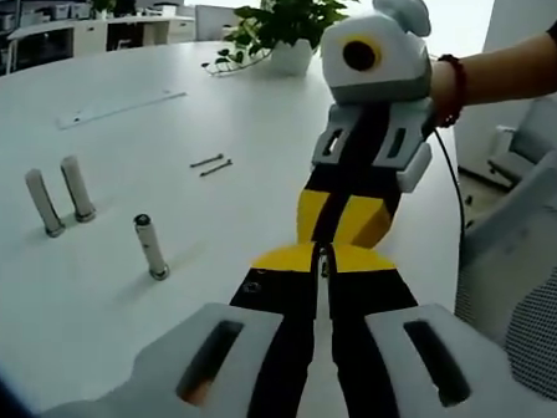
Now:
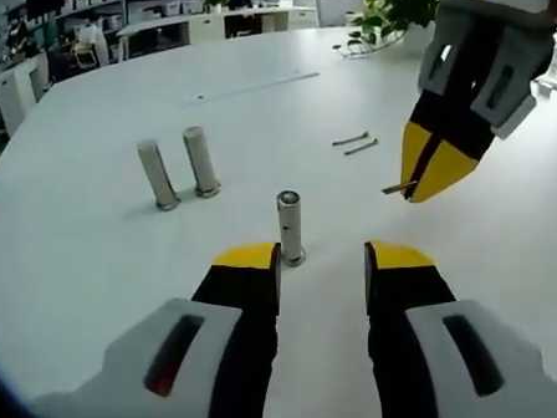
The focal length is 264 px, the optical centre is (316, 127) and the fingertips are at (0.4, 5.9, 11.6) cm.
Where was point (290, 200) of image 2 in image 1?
[143, 222]
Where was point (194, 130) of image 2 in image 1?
[69, 159]
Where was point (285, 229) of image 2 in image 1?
[146, 247]
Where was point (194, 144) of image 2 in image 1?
[70, 173]
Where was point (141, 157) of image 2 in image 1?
[28, 186]
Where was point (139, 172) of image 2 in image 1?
[28, 200]
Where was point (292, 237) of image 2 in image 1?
[154, 254]
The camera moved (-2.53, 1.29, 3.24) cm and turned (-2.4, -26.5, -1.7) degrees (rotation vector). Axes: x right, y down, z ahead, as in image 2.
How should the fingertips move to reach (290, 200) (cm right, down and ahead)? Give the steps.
Match in image 1: (143, 222)
Lens distortion: too large to triangulate
Depth by eye ≈ 14.5 cm
Right of the camera ≈ -1.5 cm
Down from the camera ≈ 4.2 cm
Offset = (right, down, depth) - fingertips = (-1.5, 4.2, 14.5) - (0.4, 5.9, 11.6) = (-1.9, -1.7, 2.9) cm
If I closed now, would that point be between the fingertips? no
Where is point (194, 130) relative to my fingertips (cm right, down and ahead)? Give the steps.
Match in image 1: (69, 159)
Lens distortion: too large to triangulate
Depth by eye ≈ 20.7 cm
Right of the camera ≈ -10.3 cm
Down from the camera ≈ 0.2 cm
Offset = (right, down, depth) - fingertips = (-10.3, 0.2, 20.7) - (0.4, 5.9, 11.6) = (-10.7, -5.7, 9.1) cm
If I closed now, would that point be between the fingertips? no
